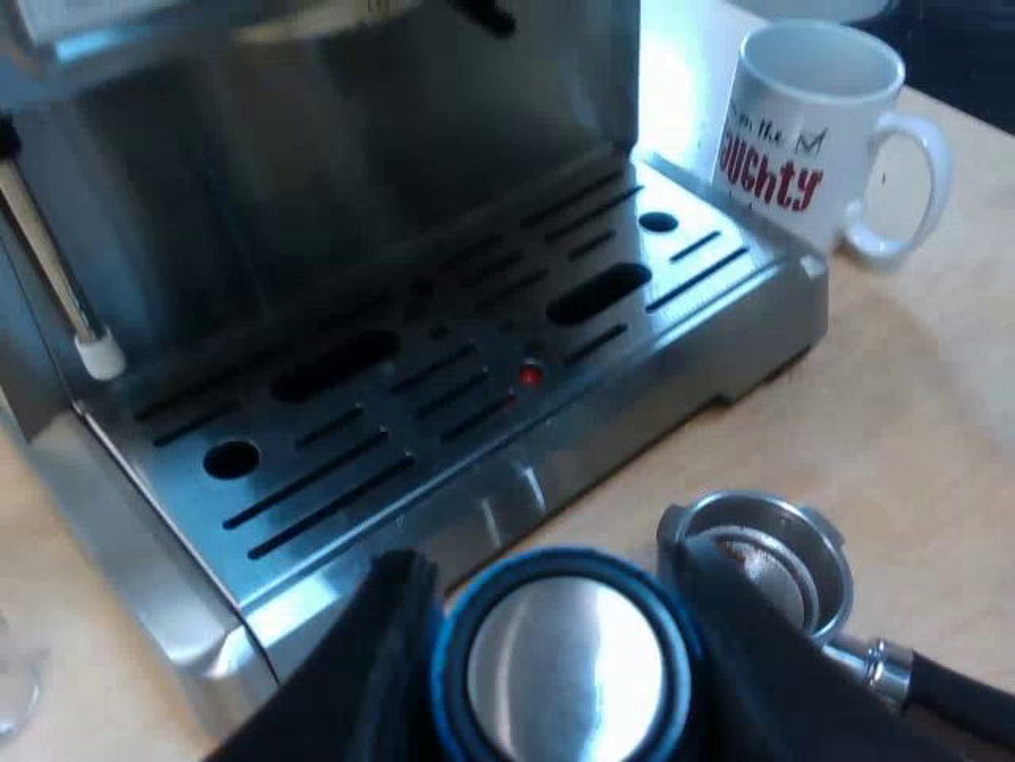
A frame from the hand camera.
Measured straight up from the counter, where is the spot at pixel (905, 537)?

~0.000 metres

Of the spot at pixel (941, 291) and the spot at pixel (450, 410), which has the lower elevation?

the spot at pixel (941, 291)

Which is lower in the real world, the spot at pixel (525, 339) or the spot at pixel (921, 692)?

the spot at pixel (921, 692)

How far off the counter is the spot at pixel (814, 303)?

~0.039 metres

